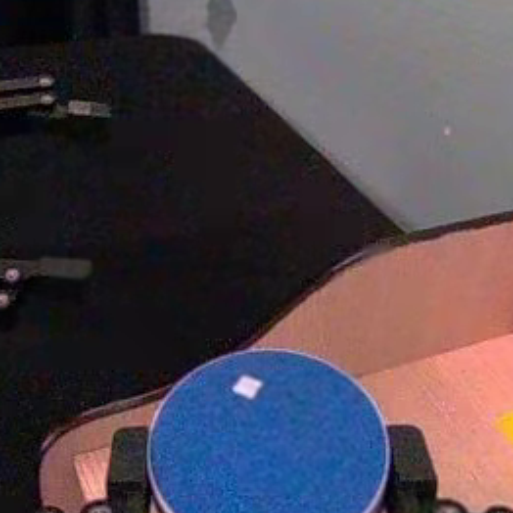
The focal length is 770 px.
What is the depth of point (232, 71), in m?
0.73
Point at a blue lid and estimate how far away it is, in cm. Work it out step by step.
Position in the image: (269, 443)
Edge pixels: (149, 452), (386, 452)
Span in pixels = 386 − 149 = 237 px
Actual span ≈ 4.6 cm
Depth = focal length × actual span ÷ span in pixels = 770 × 4.6 ÷ 237 = 14.9 cm
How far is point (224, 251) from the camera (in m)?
0.48
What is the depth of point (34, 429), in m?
0.35
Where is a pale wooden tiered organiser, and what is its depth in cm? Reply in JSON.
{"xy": [474, 322], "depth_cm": 28.4}
